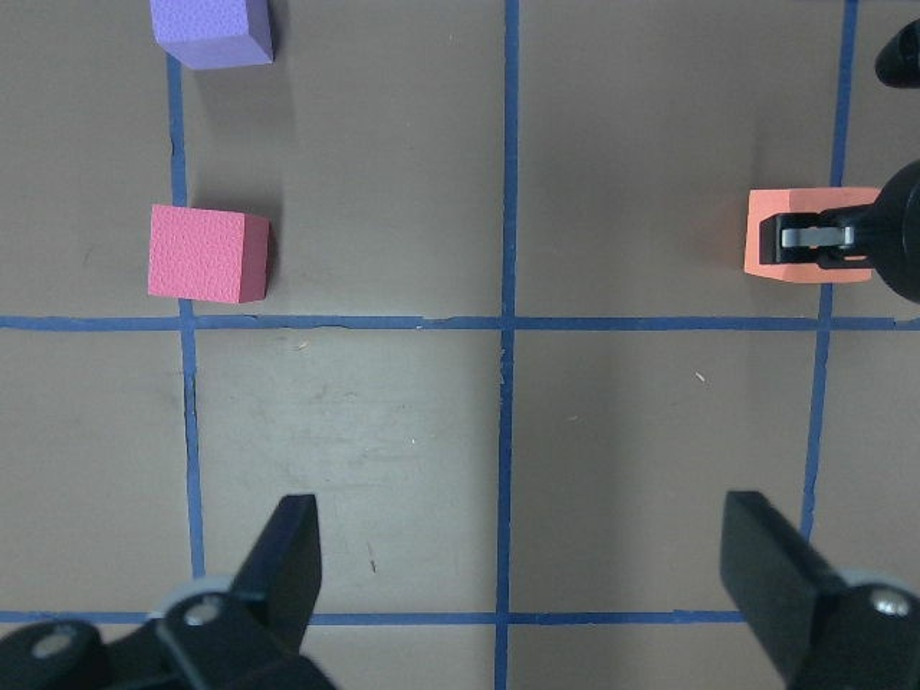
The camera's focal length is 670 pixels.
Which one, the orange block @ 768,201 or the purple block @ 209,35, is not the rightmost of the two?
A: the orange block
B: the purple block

B: the purple block

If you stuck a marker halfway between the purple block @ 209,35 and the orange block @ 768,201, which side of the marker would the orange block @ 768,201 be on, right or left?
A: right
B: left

A: right

